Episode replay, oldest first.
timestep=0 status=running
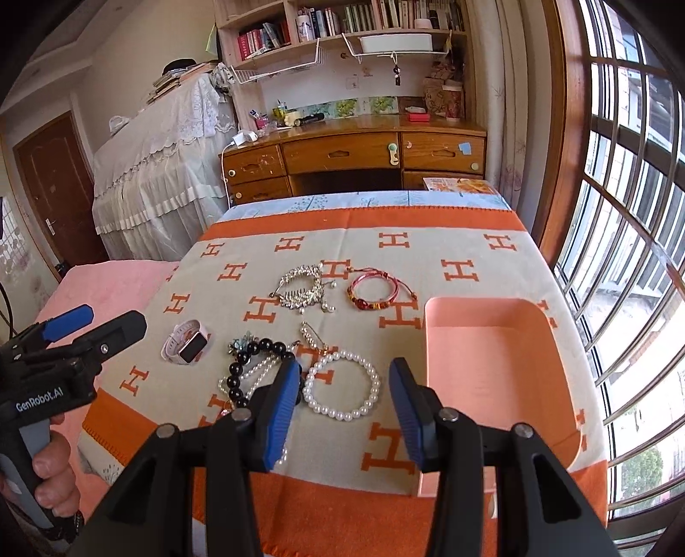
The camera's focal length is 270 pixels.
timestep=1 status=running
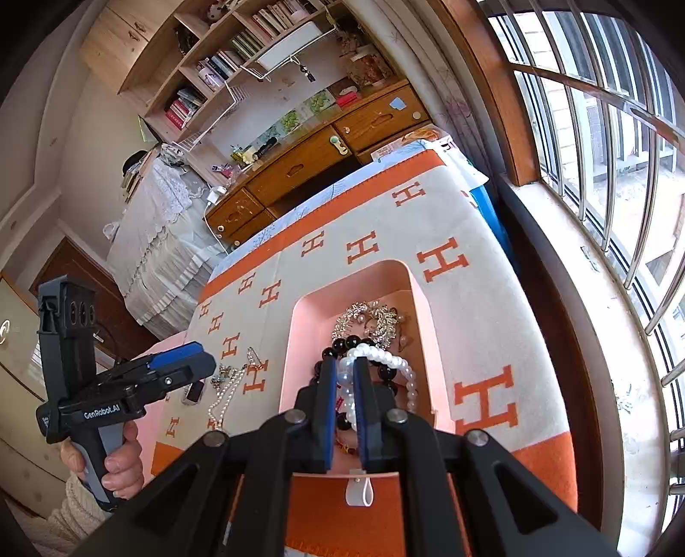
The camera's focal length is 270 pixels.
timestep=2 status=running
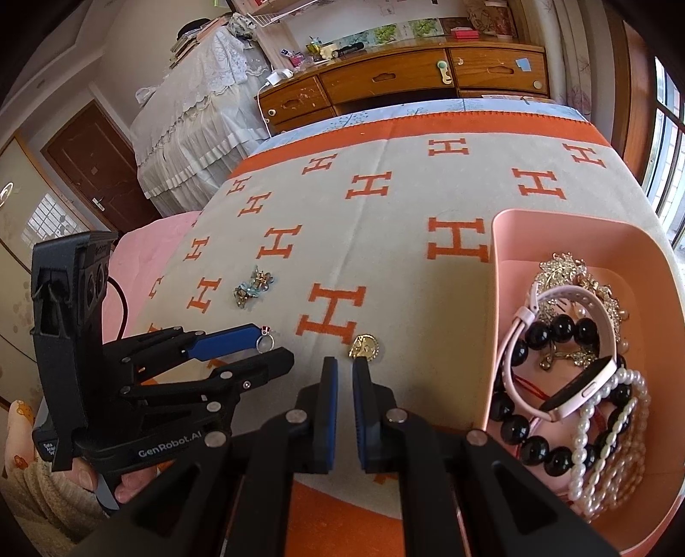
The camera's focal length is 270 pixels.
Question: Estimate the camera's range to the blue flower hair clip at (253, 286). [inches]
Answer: I'd say 9.1in.

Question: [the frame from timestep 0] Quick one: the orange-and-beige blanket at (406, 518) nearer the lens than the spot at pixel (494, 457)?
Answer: No.

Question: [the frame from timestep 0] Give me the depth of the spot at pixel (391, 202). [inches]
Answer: 19.8in.

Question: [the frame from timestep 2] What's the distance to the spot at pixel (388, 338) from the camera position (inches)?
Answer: Depth: 6.3in.

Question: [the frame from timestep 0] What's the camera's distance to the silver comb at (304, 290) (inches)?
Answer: Its depth is about 13.4in.

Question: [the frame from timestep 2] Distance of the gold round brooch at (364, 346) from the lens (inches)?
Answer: Roughly 6.4in.

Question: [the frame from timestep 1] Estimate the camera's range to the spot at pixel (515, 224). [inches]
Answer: 36.1in from the camera.

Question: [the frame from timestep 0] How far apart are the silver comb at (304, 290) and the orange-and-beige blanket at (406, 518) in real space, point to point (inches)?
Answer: Close to 11.2in.

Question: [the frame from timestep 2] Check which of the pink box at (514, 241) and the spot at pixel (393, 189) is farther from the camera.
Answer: That's the spot at pixel (393, 189).

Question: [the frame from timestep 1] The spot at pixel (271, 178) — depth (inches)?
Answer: Maybe 42.1in.

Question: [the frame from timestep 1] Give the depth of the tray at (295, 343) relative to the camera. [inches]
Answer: Close to 9.6in.

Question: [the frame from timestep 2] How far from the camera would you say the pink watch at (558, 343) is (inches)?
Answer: Somewhere near 4.1in.

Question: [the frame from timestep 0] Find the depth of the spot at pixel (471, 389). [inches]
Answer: Maybe 8.0in.

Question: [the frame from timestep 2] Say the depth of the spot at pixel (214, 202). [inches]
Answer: Depth: 16.9in.

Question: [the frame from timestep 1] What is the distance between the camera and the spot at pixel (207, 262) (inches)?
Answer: The spot at pixel (207, 262) sits about 52.4in away.

